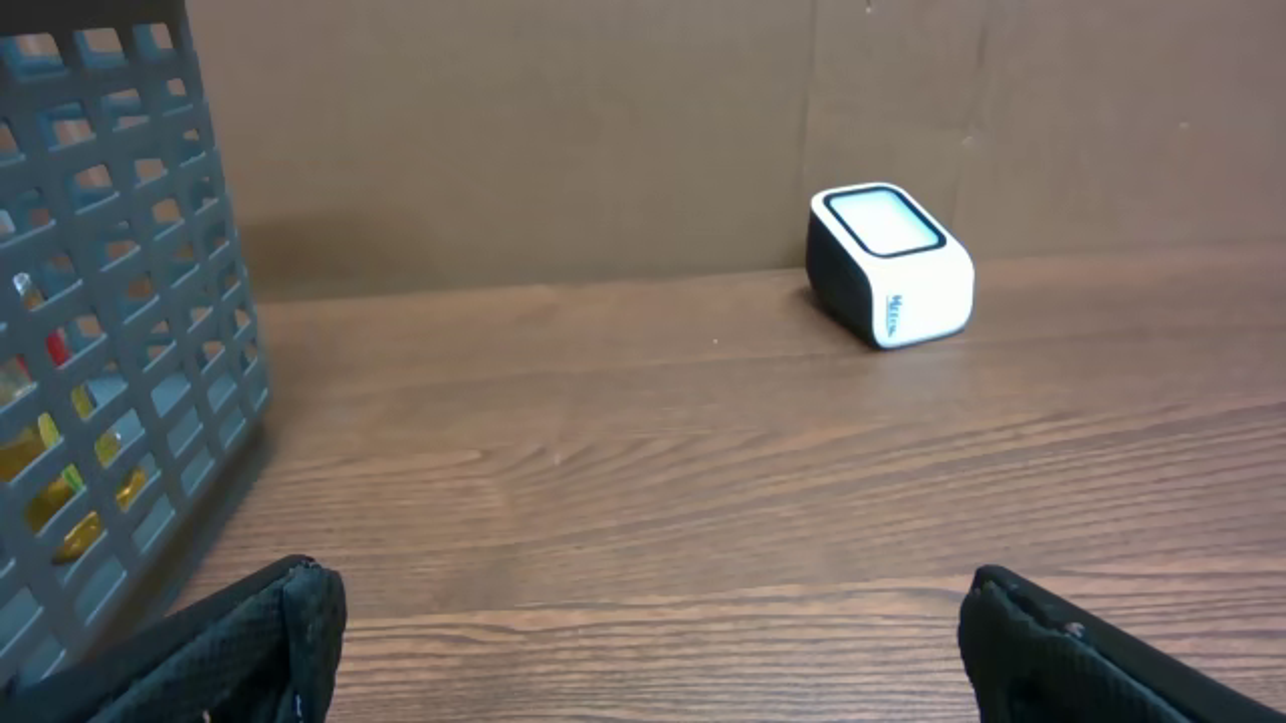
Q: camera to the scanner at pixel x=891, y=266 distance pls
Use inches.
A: It's roughly 18.3 in from the lens.
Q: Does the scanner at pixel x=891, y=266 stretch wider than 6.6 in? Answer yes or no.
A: No
